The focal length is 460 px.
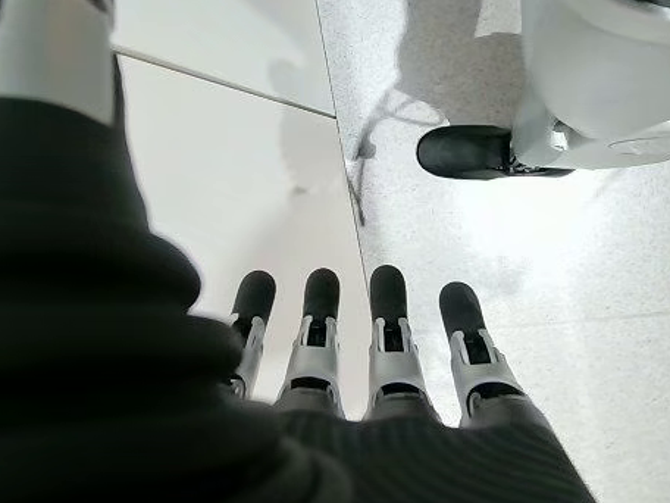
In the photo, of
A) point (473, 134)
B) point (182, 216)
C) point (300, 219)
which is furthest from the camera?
point (473, 134)

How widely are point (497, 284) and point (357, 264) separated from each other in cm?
18.9

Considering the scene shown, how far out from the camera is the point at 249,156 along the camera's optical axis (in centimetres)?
26.8

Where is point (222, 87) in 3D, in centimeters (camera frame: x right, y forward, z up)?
(-6.2, 24.6, 9.0)

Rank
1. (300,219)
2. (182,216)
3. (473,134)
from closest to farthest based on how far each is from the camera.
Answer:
(182,216) → (300,219) → (473,134)

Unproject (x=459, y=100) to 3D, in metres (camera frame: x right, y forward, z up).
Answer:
(0.150, 0.539, 0.182)

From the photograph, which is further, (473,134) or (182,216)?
(473,134)

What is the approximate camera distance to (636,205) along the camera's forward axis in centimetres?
53.7

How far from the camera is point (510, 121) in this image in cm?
53.5

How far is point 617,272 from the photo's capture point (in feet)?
1.820

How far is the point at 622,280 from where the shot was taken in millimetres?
556

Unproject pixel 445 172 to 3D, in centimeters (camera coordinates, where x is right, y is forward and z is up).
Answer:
(13.5, 55.0, 9.6)

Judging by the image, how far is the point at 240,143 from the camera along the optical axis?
0.848 feet

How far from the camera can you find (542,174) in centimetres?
53.6

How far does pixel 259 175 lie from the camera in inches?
11.04

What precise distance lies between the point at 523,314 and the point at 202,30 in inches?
19.63

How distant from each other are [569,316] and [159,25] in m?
0.550

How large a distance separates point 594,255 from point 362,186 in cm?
28.5

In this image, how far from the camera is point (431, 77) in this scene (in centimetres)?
53.7

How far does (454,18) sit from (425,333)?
38.7 centimetres

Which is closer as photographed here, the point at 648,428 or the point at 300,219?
the point at 300,219

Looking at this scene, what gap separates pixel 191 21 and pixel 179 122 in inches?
2.33

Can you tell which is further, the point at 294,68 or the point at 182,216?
the point at 294,68
